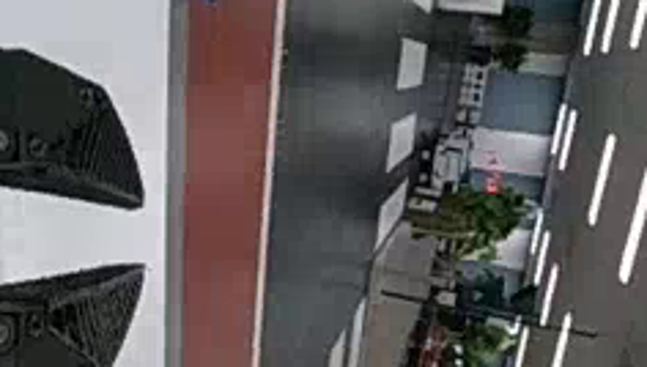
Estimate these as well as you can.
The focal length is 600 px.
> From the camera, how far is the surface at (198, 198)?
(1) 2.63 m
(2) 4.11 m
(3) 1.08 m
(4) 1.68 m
1
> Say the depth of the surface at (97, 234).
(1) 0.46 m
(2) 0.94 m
1
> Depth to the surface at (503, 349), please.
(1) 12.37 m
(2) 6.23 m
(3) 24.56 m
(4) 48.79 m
1
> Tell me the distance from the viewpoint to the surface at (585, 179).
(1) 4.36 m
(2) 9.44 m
2
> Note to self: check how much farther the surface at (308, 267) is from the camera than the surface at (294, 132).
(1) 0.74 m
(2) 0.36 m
1
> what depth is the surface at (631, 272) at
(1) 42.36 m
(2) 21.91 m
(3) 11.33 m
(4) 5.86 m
4
